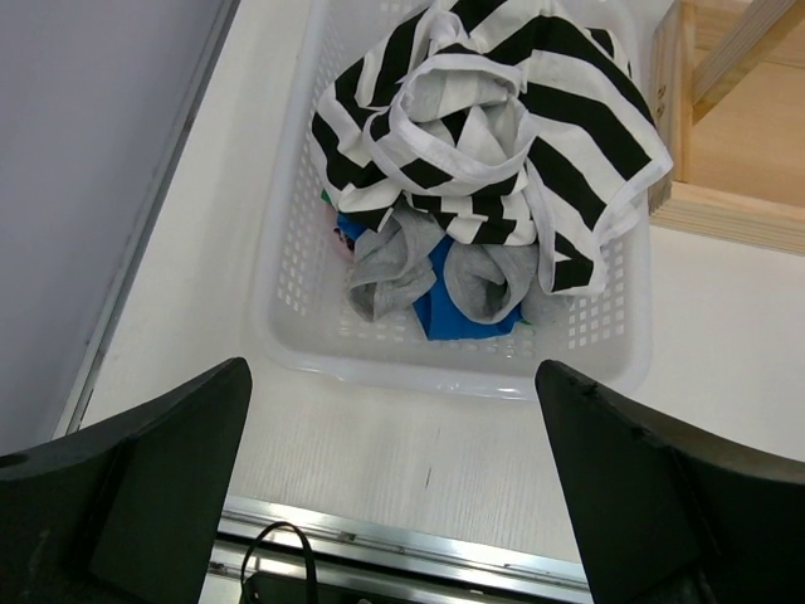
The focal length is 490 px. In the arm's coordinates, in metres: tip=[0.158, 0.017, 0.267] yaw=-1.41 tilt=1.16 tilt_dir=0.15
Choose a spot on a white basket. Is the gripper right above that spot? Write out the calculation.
White basket: pixel (308, 327)
Where the gripper would land: (388, 424)
Error right in the picture ~ -0.064 m
Error up in the picture ~ 0.070 m
Picture right, in the arm's axes = (cos(yaw), sin(yaw)) = (cos(-1.41), sin(-1.41)) = (0.160, -0.987)
Picture up, in the arm's axes = (-sin(yaw), cos(yaw)) = (0.987, 0.160)
Move = error right * picture right + error up * picture up = -0.064 * (0.160, -0.987) + 0.070 * (0.987, 0.160) = (0.059, 0.074) m
Target = tip + move = (0.158, 0.017) + (0.059, 0.074) = (0.217, 0.091) m
Length of the move = sqrt(0.059**2 + 0.074**2) = 0.095 m
Lined up (within 0.02 m)? 0.095 >= 0.02, so no
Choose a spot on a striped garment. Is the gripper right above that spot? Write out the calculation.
Striped garment: pixel (498, 116)
Where the gripper would land: (388, 424)
Error right in the picture ~ 0.057 m
Error up in the picture ~ 0.161 m
Picture right, in the arm's axes = (cos(yaw), sin(yaw)) = (cos(-1.41), sin(-1.41)) = (0.160, -0.987)
Picture up, in the arm's axes = (-sin(yaw), cos(yaw)) = (0.987, 0.160)
Move = error right * picture right + error up * picture up = 0.057 * (0.160, -0.987) + 0.161 * (0.987, 0.160) = (0.168, -0.030) m
Target = tip + move = (0.158, 0.017) + (0.168, -0.030) = (0.326, -0.013) m
Length of the move = sqrt(0.168**2 + (-0.030)**2) = 0.171 m
Lined up (within 0.02 m)? 0.171 >= 0.02, so no
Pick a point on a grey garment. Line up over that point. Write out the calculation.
Grey garment: pixel (393, 276)
Where the gripper would land: (388, 424)
Error right in the picture ~ 0.000 m
Error up in the picture ~ 0.092 m
Picture right, in the arm's axes = (cos(yaw), sin(yaw)) = (cos(-1.41), sin(-1.41)) = (0.160, -0.987)
Picture up, in the arm's axes = (-sin(yaw), cos(yaw)) = (0.987, 0.160)
Move = error right * picture right + error up * picture up = 0.000 * (0.160, -0.987) + 0.092 * (0.987, 0.160) = (0.091, 0.015) m
Target = tip + move = (0.158, 0.017) + (0.091, 0.015) = (0.249, 0.032) m
Length of the move = sqrt(0.091**2 + 0.015**2) = 0.092 m
Lined up before the move (within 0.02 m)? 0.092 >= 0.02, so no
